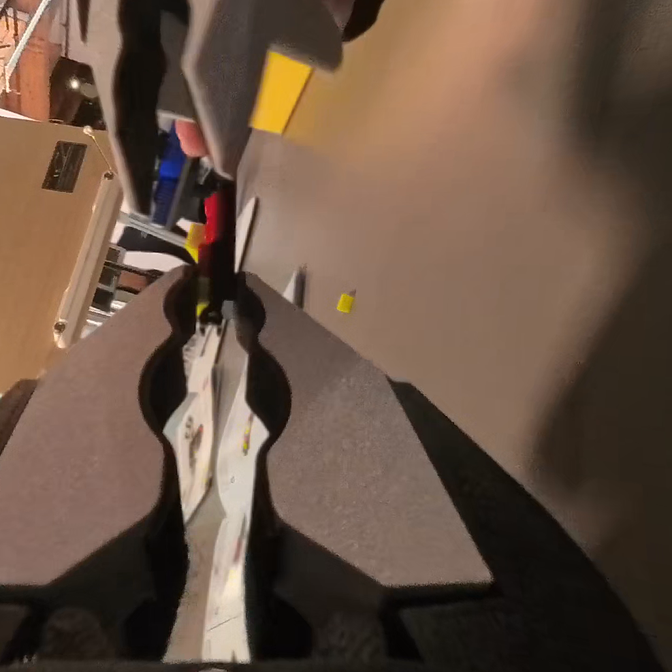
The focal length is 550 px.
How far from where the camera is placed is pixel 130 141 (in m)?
0.15

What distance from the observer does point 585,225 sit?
0.14 m

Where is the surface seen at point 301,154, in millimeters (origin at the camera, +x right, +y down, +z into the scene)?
(-34, -150, 452)

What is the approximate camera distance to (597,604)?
0.232ft

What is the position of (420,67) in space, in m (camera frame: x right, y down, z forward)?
(0.035, -0.126, 0.271)

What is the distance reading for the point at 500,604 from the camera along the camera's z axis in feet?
0.23

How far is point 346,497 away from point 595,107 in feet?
0.42

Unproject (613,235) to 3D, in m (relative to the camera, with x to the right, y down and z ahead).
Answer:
(0.058, -0.023, 0.137)

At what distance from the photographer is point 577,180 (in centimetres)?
15.2

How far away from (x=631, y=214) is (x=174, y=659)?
0.40 m

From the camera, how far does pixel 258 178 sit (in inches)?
25.25

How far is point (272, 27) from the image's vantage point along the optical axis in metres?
0.14

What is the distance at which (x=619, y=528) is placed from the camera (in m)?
0.12

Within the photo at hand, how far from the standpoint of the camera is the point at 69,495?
6.9cm
